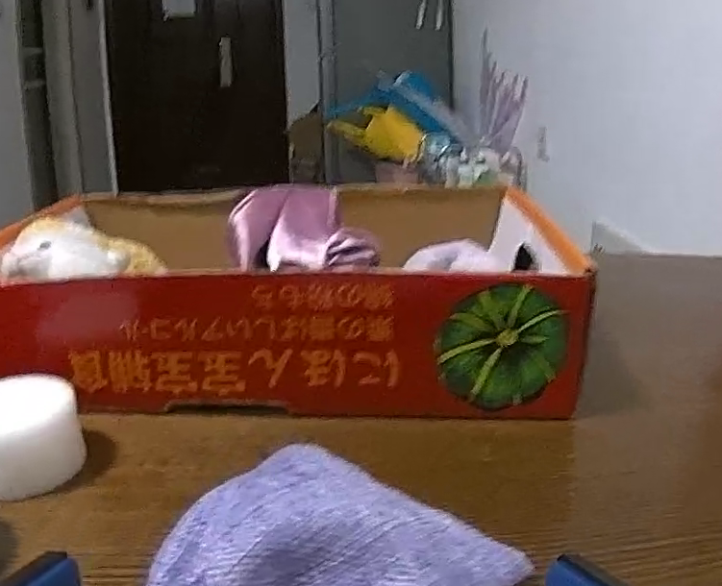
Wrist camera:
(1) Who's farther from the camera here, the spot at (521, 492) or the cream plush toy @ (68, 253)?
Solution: the cream plush toy @ (68, 253)
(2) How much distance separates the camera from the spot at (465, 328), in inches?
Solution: about 12.0 in
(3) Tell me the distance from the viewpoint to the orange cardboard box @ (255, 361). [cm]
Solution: about 31.5 cm
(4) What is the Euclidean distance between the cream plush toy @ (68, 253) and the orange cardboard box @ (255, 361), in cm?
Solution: about 11.4 cm
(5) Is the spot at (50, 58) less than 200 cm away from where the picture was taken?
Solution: no
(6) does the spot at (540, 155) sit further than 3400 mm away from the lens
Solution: no
